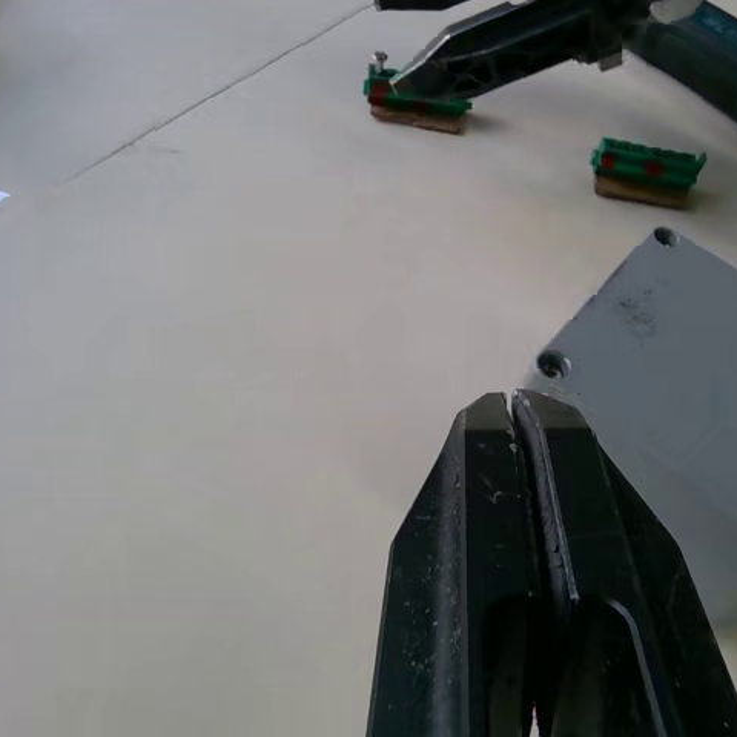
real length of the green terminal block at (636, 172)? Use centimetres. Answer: I make the green terminal block at (636, 172) about 4.7 cm.
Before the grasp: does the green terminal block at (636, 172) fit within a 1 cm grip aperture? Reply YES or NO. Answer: NO.
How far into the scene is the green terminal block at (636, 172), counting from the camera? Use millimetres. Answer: 261 mm from the camera.
